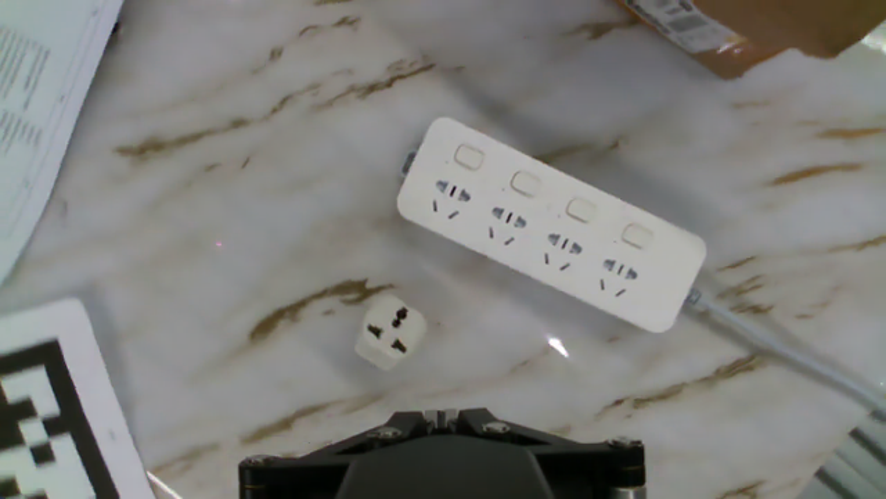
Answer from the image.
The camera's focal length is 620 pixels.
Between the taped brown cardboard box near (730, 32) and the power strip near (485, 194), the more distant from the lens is the power strip.
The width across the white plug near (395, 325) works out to 0.040 meters.
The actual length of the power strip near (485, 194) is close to 0.209 meters.
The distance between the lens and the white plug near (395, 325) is 0.436 meters.
